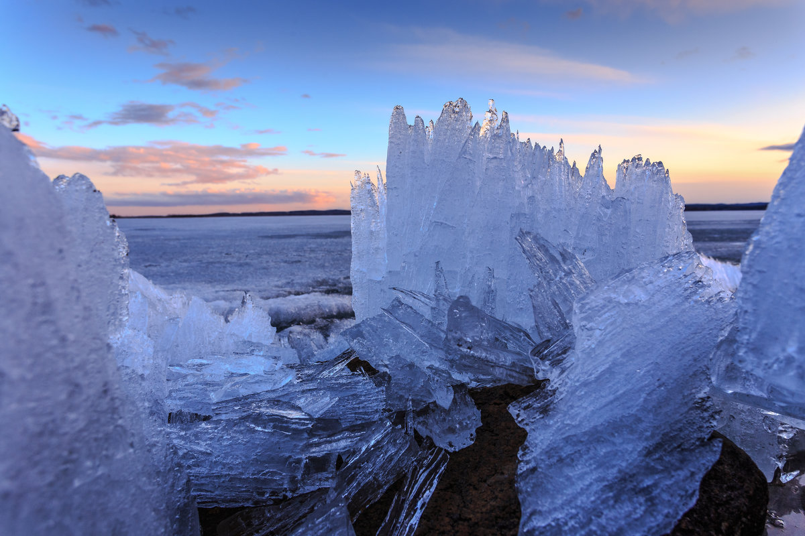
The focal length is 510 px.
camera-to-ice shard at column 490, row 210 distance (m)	0.604
